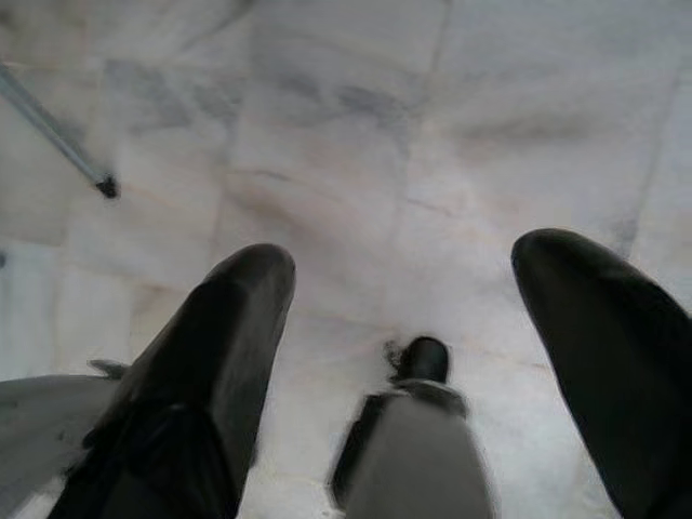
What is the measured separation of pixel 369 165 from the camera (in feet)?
2.177

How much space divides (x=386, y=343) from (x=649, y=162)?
45.0cm

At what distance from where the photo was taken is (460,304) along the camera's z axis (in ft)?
2.076

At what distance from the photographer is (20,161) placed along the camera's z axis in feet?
2.658

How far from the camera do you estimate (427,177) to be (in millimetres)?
650

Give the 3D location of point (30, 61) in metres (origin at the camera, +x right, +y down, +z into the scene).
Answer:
(-0.622, -0.385, 0.852)

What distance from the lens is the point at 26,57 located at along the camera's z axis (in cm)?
85.5

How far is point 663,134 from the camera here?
605 millimetres

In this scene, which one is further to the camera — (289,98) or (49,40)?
(49,40)

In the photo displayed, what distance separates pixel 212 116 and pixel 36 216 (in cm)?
38.3

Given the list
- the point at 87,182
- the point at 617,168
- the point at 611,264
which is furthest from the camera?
the point at 87,182

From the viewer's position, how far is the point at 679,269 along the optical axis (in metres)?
0.597

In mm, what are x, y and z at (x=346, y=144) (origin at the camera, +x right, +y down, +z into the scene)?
(-1, -172, 670)

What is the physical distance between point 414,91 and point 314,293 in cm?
34.3

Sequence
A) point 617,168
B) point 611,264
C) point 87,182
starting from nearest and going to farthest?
1. point 611,264
2. point 617,168
3. point 87,182

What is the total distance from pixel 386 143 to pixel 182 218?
0.349 m

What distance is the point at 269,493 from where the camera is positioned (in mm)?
672

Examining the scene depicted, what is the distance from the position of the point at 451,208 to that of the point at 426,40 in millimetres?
261

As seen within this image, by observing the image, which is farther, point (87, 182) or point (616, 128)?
point (87, 182)

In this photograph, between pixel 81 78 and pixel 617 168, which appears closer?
pixel 617 168

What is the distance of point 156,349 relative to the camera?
0.247 feet

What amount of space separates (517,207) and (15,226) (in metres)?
0.865

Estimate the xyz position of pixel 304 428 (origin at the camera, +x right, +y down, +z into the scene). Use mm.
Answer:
(-65, 262, 663)
